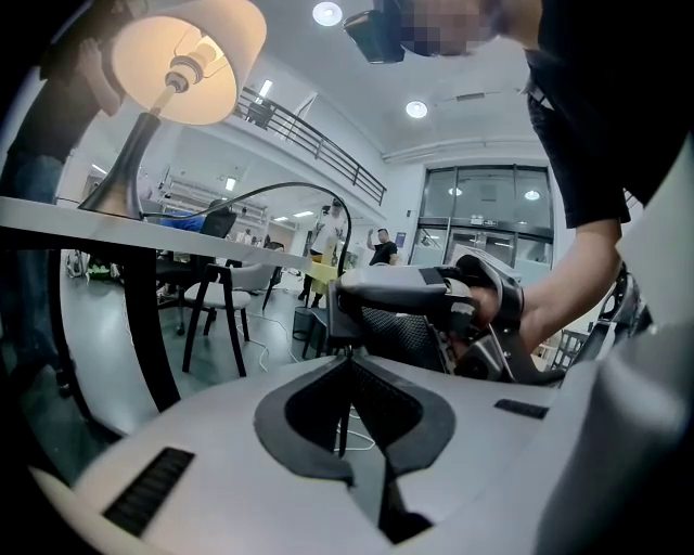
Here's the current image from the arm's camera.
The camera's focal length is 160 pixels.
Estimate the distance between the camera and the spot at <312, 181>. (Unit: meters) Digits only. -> 3.38
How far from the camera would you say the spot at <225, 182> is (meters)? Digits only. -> 3.28
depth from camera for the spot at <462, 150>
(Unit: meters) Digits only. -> 3.62
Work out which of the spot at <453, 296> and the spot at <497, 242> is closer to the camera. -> spot at <453, 296>
